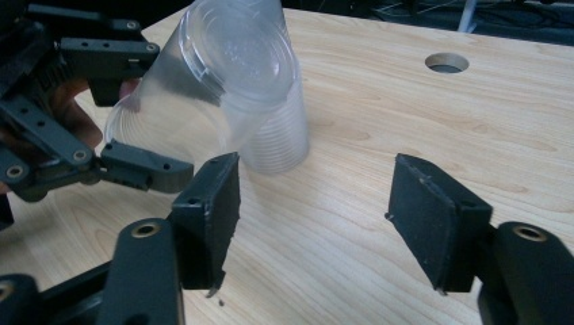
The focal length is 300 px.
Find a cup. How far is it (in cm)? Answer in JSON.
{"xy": [214, 87], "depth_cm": 10.4}
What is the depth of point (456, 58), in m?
0.375
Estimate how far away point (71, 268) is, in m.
0.241
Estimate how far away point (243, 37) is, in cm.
11.0
